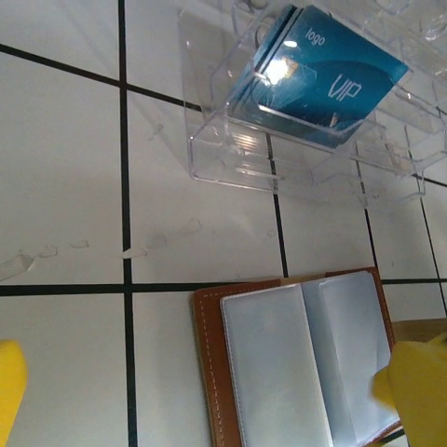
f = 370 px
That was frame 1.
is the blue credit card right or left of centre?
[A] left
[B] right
B
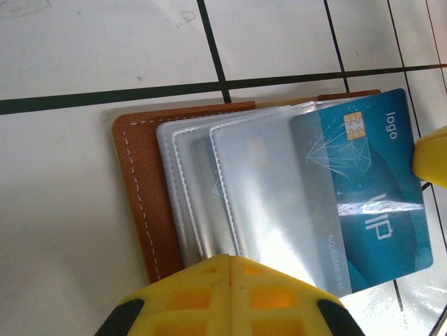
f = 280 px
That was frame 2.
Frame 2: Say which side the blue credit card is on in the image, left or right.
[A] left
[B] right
B
